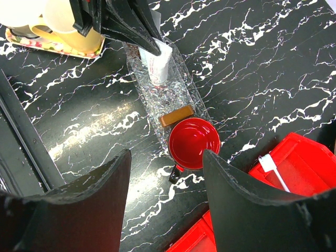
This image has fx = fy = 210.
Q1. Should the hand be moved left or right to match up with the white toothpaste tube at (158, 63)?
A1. Left.

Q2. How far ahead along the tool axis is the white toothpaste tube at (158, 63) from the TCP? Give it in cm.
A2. Approximately 17.8 cm.

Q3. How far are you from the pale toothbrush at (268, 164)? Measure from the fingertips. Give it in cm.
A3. Approximately 28.8 cm.

